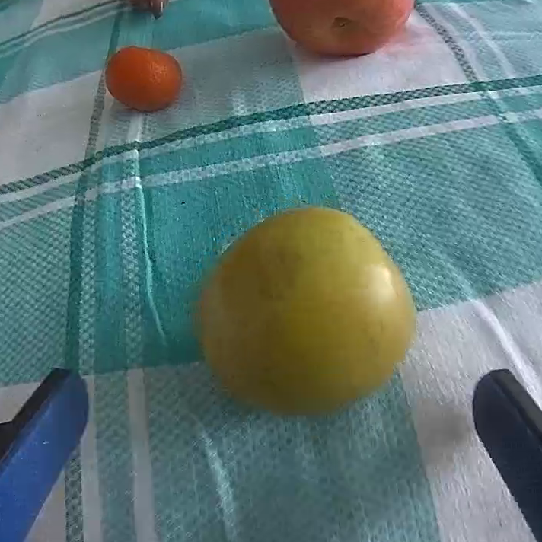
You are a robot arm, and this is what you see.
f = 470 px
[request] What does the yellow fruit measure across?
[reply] ~2.0in.
